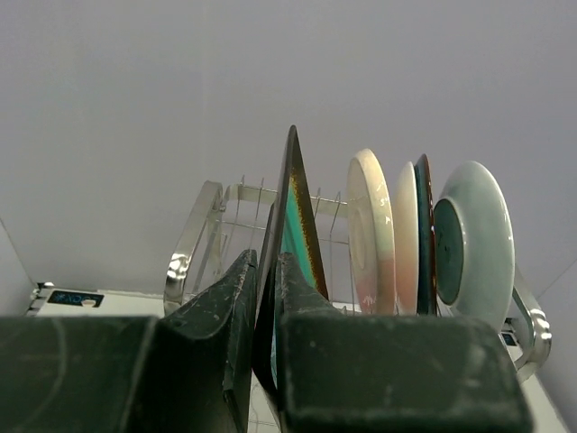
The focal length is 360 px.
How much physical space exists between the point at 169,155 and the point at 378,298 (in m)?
0.428

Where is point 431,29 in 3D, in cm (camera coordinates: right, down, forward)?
(20.5, -26.1, 48.0)

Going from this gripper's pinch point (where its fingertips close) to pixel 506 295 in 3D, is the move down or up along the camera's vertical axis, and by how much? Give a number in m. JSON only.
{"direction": "down", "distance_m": 0.055}

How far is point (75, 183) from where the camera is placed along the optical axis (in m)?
0.628

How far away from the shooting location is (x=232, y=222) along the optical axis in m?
0.678

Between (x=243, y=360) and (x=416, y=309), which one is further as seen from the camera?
(x=416, y=309)

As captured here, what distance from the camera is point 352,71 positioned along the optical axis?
517 millimetres

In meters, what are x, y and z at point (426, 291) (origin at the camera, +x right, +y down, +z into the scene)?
(0.141, 0.070, 0.342)

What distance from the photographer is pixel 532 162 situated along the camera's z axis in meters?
0.613

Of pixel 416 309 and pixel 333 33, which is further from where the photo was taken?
pixel 333 33

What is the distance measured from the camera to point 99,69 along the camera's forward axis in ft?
1.676

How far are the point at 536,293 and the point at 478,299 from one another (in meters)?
0.644

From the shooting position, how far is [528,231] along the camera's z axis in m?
0.714

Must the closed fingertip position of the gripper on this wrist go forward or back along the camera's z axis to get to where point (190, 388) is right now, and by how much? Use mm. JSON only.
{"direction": "back", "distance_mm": 99}

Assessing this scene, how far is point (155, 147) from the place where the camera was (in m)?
0.591

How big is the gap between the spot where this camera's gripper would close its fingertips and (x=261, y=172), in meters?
0.488

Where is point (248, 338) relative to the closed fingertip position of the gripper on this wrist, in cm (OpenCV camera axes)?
(-0.3, 1.4, -5.7)

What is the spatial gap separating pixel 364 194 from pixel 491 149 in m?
0.370

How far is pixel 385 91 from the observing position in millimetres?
534

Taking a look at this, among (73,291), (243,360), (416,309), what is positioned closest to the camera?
(243,360)

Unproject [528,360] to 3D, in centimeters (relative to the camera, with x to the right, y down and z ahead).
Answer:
(25.5, 14.5, 36.2)

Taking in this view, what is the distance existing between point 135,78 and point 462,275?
511 millimetres

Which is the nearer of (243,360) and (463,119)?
(243,360)

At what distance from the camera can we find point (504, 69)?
1.683ft

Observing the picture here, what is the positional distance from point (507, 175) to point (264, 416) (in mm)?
620

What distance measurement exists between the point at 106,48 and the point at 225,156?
0.757ft

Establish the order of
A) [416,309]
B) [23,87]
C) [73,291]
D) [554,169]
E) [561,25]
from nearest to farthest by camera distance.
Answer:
[416,309] < [561,25] < [23,87] < [554,169] < [73,291]
